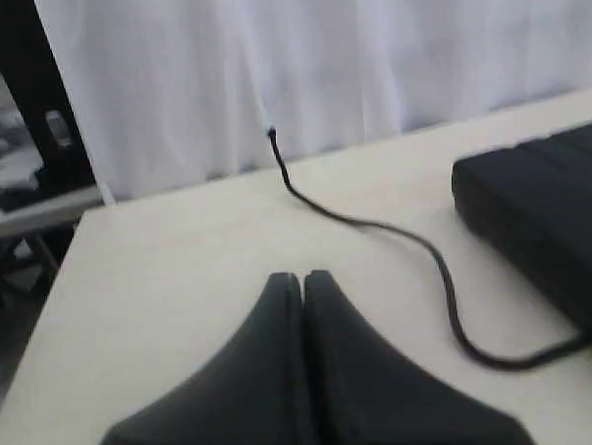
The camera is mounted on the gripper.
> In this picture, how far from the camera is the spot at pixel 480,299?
About 38.9 centimeters.
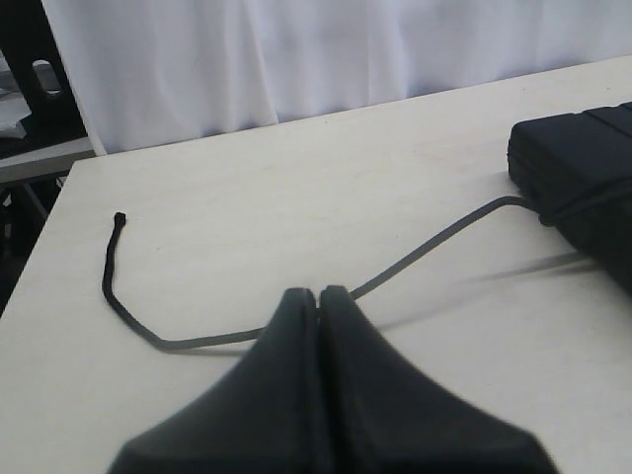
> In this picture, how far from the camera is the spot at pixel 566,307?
About 33.8 centimeters.
